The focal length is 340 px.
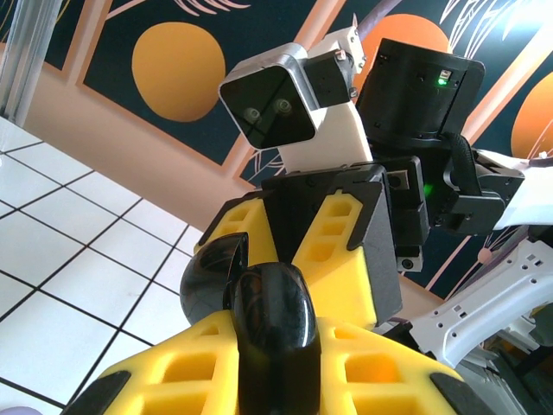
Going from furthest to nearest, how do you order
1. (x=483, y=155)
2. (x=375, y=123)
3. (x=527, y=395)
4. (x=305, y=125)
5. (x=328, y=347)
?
(x=527, y=395) > (x=483, y=155) > (x=375, y=123) > (x=305, y=125) > (x=328, y=347)

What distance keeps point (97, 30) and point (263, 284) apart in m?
0.714

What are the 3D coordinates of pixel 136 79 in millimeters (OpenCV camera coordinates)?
(-262, -248, 646)

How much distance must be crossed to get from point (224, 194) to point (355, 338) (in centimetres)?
65.8

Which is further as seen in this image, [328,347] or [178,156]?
[178,156]

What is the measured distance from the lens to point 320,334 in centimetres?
7.9

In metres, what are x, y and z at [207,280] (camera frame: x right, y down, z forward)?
(-0.025, 0.027, 0.129)

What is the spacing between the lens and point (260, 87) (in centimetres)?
15.7

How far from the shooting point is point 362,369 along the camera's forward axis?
7.0 cm

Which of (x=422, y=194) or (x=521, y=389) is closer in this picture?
(x=422, y=194)

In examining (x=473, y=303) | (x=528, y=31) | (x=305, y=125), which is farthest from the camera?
(x=528, y=31)

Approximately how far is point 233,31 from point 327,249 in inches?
23.24

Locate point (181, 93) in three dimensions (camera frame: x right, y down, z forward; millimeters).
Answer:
(-178, -221, 652)

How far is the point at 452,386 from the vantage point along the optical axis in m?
0.058

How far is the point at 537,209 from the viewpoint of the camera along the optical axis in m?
0.299

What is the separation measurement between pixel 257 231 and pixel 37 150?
0.590 meters

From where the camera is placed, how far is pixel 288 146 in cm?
19.2

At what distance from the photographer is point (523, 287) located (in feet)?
1.285

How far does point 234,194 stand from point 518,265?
50.0 centimetres

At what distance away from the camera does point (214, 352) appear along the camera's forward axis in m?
0.070

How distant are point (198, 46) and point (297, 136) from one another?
54.1cm

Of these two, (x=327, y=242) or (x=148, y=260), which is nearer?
(x=327, y=242)

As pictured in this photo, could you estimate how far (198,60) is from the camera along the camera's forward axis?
2.062 ft
